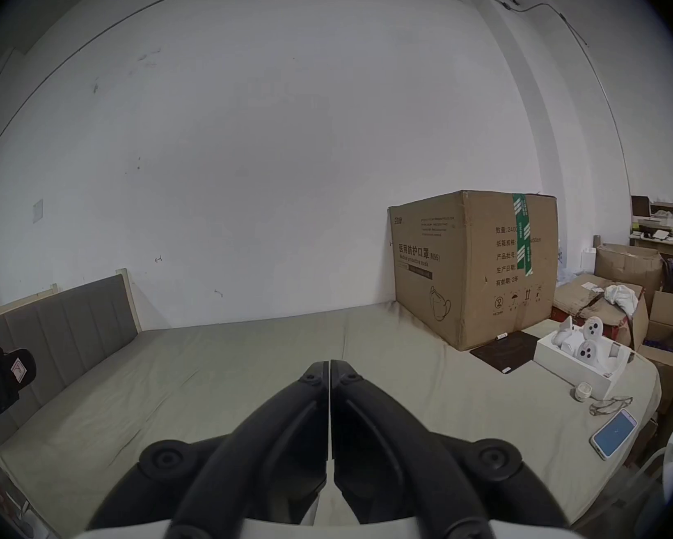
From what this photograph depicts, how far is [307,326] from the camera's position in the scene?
0.999 metres

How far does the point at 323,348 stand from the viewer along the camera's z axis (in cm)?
78.5

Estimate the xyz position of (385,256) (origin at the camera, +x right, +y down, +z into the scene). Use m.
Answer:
(0.259, -0.068, 1.209)

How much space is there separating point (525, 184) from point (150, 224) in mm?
2479

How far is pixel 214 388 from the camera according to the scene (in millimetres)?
564

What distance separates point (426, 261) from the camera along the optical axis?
84.9cm

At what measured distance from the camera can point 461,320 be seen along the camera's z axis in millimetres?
654

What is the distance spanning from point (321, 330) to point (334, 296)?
0.910ft

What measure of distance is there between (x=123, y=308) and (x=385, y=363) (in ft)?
4.370

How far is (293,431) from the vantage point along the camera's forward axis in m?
0.062

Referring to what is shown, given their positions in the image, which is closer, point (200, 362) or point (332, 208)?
point (200, 362)

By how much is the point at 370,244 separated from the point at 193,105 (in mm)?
1263

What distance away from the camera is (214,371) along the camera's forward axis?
2.167 feet

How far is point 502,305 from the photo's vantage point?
2.127 feet

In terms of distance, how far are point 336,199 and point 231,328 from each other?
0.821 m

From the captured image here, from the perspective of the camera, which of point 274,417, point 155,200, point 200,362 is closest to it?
point 274,417

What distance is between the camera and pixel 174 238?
3.336ft

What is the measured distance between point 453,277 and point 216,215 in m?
1.072

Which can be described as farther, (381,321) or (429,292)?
(381,321)

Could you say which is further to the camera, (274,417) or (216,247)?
(216,247)

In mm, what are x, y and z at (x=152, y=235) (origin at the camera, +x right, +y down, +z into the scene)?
(-993, -185, 989)

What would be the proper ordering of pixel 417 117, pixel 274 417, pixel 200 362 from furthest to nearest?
pixel 417 117
pixel 200 362
pixel 274 417

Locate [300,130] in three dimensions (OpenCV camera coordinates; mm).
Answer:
(-179, -707, 1036)
